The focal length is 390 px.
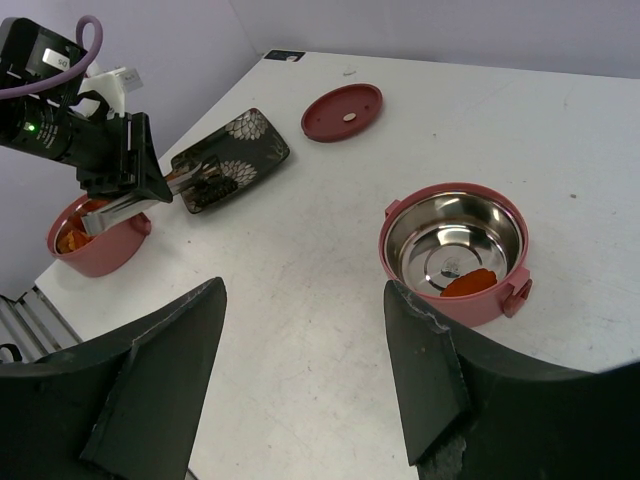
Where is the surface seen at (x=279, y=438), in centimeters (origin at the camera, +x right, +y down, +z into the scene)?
(-4.2, 19.8, 40.1)

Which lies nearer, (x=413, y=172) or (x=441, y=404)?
(x=441, y=404)

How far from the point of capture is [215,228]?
0.619m

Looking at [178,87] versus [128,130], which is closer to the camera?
[128,130]

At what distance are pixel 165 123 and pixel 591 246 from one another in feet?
2.619

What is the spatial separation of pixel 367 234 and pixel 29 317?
23.68 inches

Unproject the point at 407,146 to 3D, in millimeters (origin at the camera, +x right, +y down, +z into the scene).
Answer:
(129, -147, 581)

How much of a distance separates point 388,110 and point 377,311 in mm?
361

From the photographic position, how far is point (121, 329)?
96 mm

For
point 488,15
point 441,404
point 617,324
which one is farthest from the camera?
point 488,15

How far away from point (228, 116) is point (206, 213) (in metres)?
0.266

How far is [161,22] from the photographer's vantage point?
0.763 m

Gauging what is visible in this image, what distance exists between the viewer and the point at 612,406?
0.041 m

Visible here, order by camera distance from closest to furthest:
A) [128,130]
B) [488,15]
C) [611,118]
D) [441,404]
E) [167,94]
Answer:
[441,404] < [128,130] < [611,118] < [488,15] < [167,94]

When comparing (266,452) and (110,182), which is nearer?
(266,452)

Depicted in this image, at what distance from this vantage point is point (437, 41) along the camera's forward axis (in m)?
0.660

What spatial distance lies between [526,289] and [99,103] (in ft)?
1.596

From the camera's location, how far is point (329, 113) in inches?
27.02

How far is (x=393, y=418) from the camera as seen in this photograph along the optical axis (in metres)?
0.375

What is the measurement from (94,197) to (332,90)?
0.439m

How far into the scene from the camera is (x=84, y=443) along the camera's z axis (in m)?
0.064

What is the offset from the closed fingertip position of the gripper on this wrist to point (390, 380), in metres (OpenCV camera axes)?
(0.078, 0.120, 0.248)

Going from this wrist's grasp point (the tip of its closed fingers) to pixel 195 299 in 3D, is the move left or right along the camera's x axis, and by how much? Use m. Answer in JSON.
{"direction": "left", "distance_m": 0.032}

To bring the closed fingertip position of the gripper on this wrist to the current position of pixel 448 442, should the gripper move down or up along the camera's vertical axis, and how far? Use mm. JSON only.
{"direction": "down", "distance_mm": 25}

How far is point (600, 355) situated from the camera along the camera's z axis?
347 millimetres

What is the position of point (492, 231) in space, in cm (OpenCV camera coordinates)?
(18.8, -1.6, 42.7)

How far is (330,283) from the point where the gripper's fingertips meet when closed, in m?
0.341
